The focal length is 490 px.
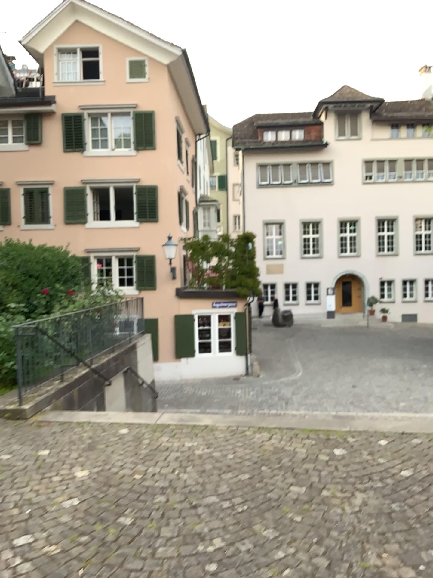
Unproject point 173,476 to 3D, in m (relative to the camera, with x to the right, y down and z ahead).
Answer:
(-0.34, 1.48, 3.80)

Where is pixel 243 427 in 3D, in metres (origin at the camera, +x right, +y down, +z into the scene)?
(0.26, 1.41, 4.92)

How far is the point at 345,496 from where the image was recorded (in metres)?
3.46

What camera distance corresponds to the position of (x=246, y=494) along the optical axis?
3.51 metres

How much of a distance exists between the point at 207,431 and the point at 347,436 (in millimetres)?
1353

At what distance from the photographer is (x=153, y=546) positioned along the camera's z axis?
9.41 ft

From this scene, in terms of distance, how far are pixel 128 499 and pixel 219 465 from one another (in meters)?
0.87

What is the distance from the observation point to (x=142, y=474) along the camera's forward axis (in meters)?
3.83

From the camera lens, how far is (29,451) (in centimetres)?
432

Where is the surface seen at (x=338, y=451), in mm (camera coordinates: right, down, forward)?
(1060, 1439, 4262)

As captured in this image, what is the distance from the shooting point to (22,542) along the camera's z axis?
2900 millimetres

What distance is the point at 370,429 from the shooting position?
15.7ft

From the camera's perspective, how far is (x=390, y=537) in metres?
2.93

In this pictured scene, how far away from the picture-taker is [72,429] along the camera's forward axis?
4891 mm
